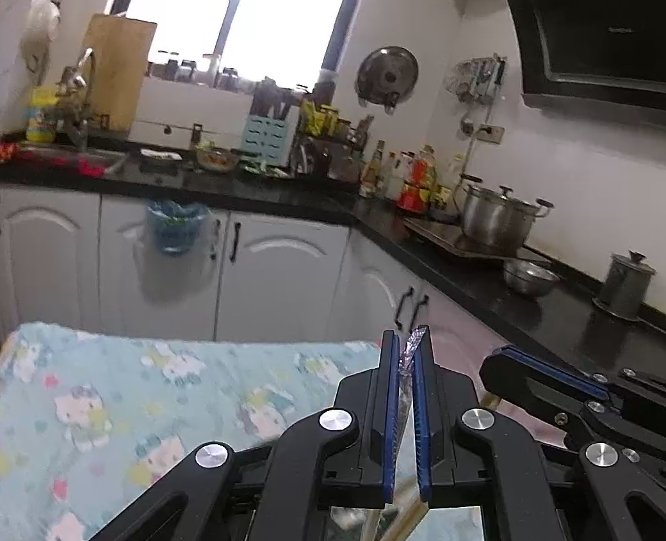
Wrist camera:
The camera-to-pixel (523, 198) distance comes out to 1.320 m.
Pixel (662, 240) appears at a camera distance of 0.819 m.
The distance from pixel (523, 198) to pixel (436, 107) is 0.744 m.
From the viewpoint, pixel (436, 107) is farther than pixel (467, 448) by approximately 1.717 m.
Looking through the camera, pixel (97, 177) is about 0.969 m away.
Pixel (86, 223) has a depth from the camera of 1.002 m.
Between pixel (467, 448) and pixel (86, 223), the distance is 1.218 m.
